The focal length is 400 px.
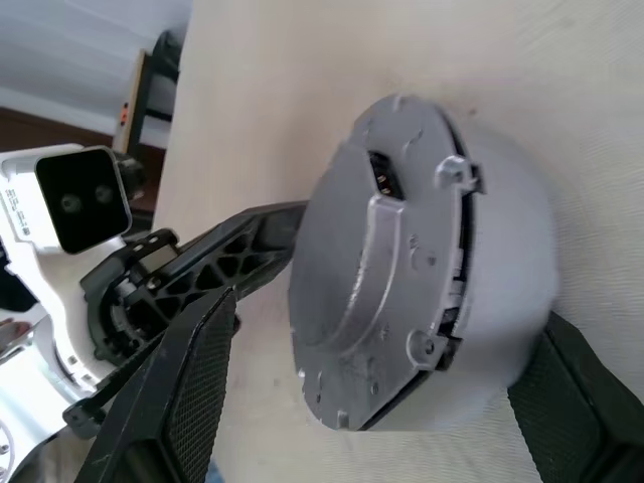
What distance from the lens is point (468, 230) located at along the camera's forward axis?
0.071 m

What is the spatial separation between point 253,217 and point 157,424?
0.089m

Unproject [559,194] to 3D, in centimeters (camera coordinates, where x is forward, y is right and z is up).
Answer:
(10.0, 6.1, 1.1)

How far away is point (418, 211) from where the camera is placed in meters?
0.081

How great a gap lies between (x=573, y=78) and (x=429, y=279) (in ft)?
0.234

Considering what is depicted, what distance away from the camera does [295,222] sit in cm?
15.0

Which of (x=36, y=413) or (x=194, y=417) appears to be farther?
(x=36, y=413)

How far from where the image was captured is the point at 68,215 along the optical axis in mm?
156

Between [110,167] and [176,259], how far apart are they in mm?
57

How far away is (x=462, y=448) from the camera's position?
10.8 cm

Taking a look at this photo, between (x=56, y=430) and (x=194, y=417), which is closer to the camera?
(x=194, y=417)

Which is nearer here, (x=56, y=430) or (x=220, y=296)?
(x=220, y=296)

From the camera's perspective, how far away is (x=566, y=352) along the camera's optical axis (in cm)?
7.3

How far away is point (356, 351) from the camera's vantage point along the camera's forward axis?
0.091 metres

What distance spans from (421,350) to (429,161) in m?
0.038

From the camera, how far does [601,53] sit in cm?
9.6

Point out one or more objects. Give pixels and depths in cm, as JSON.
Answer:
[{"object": "round grey lid", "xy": [377, 253], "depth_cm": 8.4}]

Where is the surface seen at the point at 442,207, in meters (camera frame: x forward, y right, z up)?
(0.076, 0.024, 0.006)
